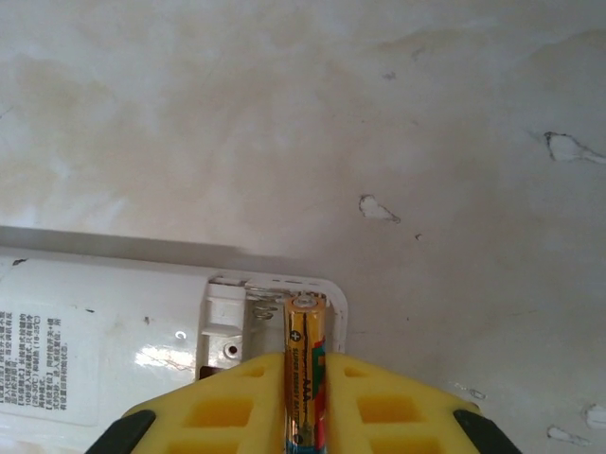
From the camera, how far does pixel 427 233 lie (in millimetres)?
102

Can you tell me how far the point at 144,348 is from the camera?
0.095 m

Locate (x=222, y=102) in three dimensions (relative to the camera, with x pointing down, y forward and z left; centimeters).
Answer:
(-3.7, 10.7, 2.3)

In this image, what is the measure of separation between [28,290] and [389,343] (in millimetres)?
100

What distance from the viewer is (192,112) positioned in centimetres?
10.9

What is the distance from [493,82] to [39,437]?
0.508ft

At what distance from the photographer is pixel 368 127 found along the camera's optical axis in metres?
0.102

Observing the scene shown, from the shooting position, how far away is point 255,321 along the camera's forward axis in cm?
10.3

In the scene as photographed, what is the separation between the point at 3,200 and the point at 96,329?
0.059 m

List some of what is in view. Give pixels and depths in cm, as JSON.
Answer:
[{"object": "remote", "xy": [105, 326], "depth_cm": 9.6}, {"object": "held battery", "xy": [305, 323], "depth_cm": 8.6}]

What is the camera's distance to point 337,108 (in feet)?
0.339

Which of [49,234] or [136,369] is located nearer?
[136,369]

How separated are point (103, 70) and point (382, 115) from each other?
84 millimetres

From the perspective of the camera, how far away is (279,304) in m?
0.100

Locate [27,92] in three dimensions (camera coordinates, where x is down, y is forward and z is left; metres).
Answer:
(-0.043, 0.115, 0.086)

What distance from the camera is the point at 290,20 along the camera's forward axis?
4.09 inches
